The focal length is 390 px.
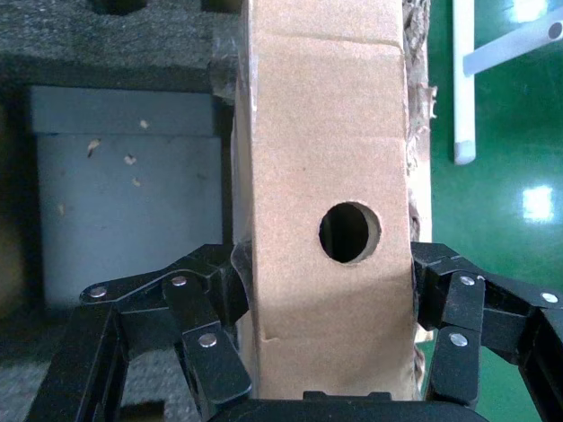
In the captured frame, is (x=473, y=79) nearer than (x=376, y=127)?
No

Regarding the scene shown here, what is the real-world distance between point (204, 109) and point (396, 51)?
29.4cm

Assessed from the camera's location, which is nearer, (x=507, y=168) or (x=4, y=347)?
(x=4, y=347)

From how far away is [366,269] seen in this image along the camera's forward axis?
121 mm

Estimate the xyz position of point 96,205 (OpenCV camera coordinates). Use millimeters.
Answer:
(-179, -6, 391)

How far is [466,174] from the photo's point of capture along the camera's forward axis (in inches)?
42.70

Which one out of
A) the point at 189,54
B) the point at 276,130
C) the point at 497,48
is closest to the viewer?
the point at 276,130

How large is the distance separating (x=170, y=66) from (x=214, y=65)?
0.034 meters

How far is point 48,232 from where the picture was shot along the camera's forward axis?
384 millimetres

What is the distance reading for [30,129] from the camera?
366 mm

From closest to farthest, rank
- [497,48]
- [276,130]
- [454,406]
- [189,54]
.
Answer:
[454,406], [276,130], [189,54], [497,48]

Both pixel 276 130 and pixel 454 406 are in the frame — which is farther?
pixel 276 130

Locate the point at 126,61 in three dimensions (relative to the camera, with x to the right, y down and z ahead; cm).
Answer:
(-12.0, -11.6, 31.0)

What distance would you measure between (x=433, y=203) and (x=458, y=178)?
10.6 cm

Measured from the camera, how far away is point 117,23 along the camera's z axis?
11.98 inches

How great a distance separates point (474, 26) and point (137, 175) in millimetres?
1014

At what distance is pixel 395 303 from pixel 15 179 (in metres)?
0.377

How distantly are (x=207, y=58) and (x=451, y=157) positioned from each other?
0.920 metres

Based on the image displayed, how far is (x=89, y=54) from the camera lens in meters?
0.304

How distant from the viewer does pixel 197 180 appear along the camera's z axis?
408 mm

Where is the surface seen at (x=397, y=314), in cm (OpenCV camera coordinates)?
(3.7, 3.3, 12.2)

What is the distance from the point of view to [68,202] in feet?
1.264

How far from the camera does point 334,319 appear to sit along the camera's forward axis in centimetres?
11.9
